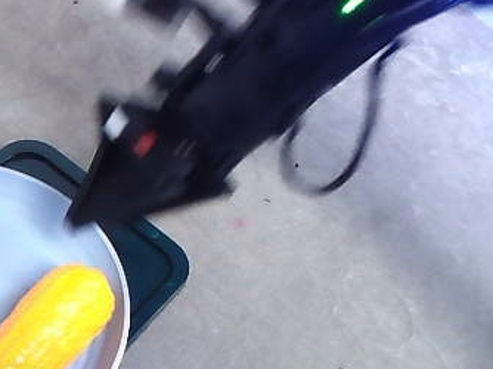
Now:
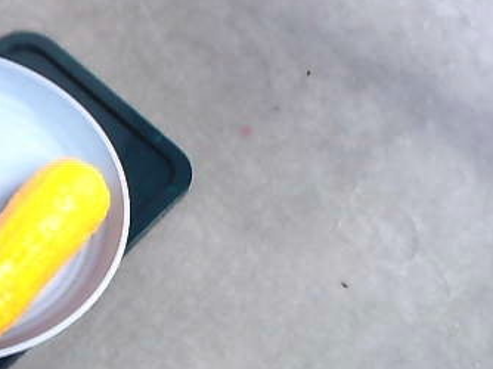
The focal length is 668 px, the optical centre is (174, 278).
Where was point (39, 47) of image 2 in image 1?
[39, 154]
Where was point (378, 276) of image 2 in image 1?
[376, 360]
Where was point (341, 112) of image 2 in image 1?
[330, 201]
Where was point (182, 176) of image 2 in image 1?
[180, 270]
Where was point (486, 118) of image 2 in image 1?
[471, 200]
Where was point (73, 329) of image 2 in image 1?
out of view
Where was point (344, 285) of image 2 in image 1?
out of view
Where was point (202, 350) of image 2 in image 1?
out of view
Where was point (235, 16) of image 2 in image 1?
hidden
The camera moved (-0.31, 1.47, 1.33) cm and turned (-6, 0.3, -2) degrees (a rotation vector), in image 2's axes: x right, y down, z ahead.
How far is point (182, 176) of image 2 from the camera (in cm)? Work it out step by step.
In image 1: (180, 270)
Lens distortion: small
With the camera's turn undone = (180, 270) rotated by (6, -0.3, 2) degrees = (178, 200)
Disparity in y = 200 - 176 = 24 px
Pixels from centre = 200 - 278 = -78 px
Depth = (focal length * move down - pixels from centre * move ahead) / disparity = (668 * 1.47 - (-78) * 1.33) / 24 = (981.96 - (-103.74)) / 24 = 1085.7 / 24 = 45.2 cm
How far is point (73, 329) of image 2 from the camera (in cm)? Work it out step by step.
In image 1: out of view, so can't triangulate
Estimated depth ≈ 38.8 cm
